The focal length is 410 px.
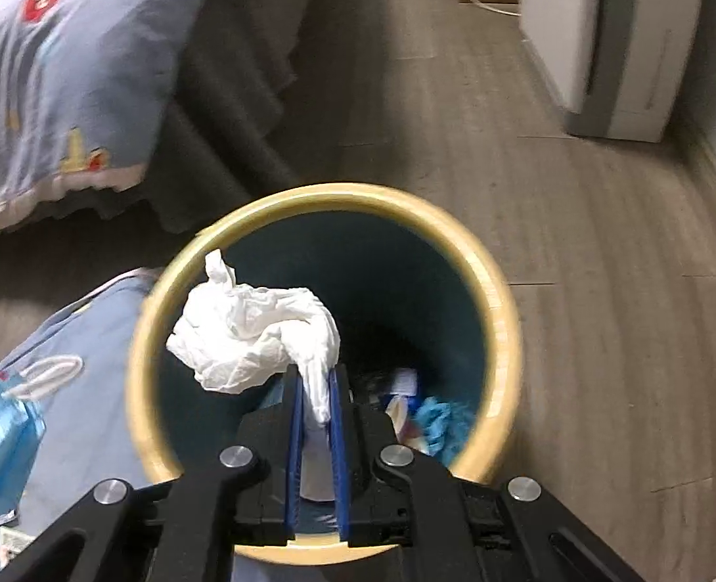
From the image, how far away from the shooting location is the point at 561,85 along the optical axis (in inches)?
23.98

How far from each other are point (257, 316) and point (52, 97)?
0.315 m

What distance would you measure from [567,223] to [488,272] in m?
0.408

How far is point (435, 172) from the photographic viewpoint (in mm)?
647

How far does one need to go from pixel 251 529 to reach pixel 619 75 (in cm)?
76.1

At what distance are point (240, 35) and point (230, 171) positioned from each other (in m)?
0.206

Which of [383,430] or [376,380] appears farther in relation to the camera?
[376,380]

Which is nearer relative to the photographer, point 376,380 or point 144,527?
point 144,527

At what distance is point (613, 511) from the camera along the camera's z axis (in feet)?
1.184

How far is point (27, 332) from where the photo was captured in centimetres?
63.2

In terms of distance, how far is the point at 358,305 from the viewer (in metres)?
0.407

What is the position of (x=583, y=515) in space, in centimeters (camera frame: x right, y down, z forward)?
(27.4, 26.3, 36.9)

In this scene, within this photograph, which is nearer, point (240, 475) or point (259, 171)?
point (240, 475)

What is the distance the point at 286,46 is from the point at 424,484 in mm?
778

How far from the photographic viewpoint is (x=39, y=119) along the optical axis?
0.938 ft

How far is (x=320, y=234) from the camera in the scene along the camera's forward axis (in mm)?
323

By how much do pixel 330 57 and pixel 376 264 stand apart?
2.581 ft

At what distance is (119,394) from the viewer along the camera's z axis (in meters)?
0.273

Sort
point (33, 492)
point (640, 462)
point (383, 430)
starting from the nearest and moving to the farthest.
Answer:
1. point (383, 430)
2. point (33, 492)
3. point (640, 462)

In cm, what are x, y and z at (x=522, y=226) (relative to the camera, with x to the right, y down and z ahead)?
(25.0, -9.5, 57.0)

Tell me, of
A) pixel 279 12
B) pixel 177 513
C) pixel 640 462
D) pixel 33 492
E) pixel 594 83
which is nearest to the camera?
pixel 177 513

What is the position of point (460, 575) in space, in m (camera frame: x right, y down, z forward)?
(0.017, 0.044, 0.050)

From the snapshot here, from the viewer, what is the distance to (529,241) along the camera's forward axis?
1.827 feet
